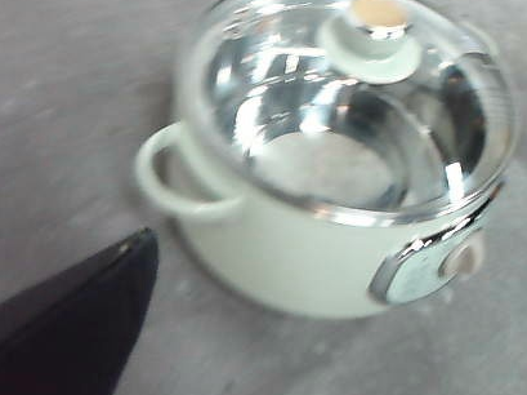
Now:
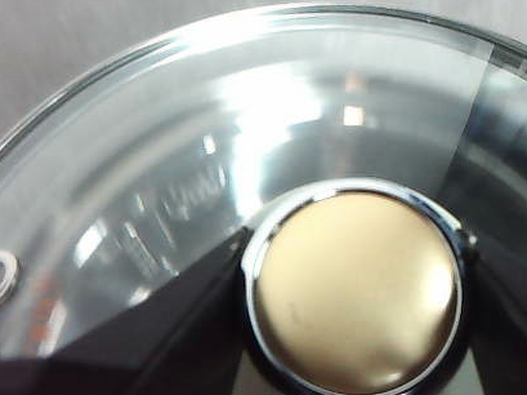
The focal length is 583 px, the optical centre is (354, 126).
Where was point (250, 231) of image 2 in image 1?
moved
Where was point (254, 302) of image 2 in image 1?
moved
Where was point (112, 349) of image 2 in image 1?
on the gripper
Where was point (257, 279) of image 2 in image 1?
moved
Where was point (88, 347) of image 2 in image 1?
on the gripper
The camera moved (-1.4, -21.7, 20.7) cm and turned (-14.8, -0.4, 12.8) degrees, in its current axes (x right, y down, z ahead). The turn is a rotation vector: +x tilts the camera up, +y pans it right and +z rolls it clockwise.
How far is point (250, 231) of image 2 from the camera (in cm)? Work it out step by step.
In image 1: it moved, so can't triangulate
Depth by eye ≈ 12.5 cm
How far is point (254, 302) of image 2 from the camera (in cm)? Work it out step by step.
In image 1: it moved, so can't triangulate
Depth by eye ≈ 10.1 cm
